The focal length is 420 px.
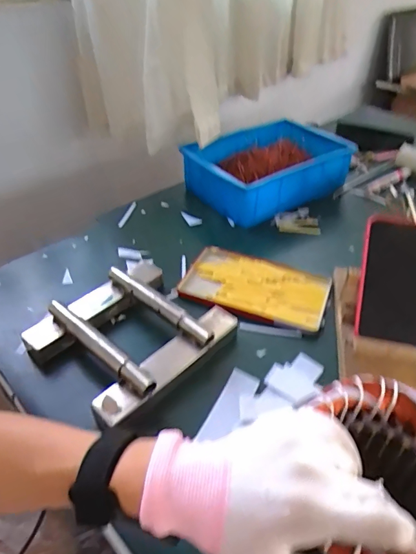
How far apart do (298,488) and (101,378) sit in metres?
0.334

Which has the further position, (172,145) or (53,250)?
(172,145)

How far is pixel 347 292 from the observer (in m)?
0.531

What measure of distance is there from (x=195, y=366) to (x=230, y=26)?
3.521 ft

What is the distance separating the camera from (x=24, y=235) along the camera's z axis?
1048 millimetres

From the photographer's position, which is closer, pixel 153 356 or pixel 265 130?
pixel 153 356

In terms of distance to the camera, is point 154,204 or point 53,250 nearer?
point 53,250

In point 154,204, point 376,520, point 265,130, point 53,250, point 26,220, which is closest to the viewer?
point 376,520

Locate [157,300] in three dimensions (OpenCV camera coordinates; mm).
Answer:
(-63, 29, 513)

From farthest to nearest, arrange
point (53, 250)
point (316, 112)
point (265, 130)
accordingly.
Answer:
point (316, 112) → point (265, 130) → point (53, 250)

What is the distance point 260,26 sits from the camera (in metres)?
1.256

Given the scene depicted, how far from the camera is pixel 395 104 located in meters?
1.646

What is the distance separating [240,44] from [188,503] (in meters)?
1.290

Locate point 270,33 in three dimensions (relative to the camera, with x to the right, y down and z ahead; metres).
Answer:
(0.194, -0.760, 1.297)

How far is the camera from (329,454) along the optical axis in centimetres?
24.7

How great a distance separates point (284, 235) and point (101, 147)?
1.836ft

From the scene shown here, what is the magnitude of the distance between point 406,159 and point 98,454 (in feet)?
2.769

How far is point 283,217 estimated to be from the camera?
0.726 meters

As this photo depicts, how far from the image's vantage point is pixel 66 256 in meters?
0.640

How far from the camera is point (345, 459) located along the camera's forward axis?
251 mm

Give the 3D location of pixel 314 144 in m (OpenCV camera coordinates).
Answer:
(0.205, -0.254, 0.801)

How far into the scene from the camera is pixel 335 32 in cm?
146.0

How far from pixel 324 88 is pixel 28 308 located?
4.891 feet
